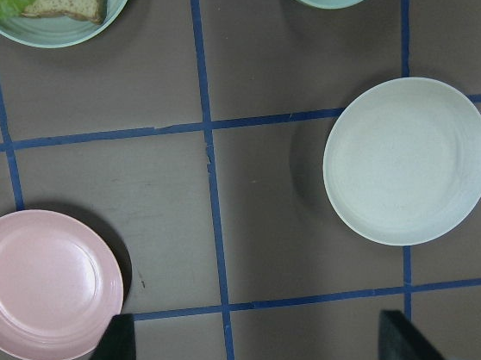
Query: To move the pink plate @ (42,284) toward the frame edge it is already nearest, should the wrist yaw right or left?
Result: right
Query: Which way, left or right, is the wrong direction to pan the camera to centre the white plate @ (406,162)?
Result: left
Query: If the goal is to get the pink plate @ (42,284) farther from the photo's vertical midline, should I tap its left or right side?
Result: right
